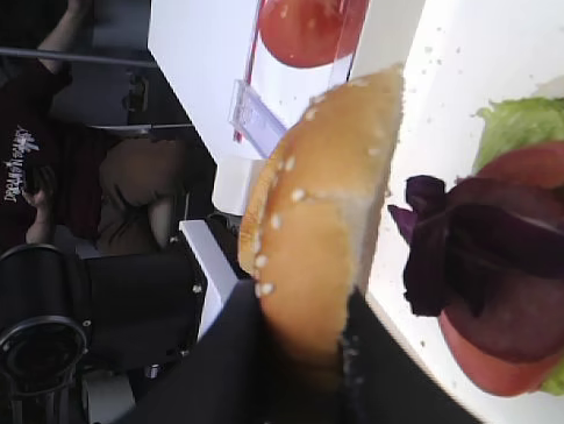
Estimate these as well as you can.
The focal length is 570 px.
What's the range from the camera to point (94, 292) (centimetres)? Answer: approximately 45.8cm
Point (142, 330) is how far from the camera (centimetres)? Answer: approximately 47.4cm
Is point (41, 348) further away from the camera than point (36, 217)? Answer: no
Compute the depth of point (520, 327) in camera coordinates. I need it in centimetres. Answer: approximately 16.3cm
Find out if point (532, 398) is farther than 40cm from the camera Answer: no
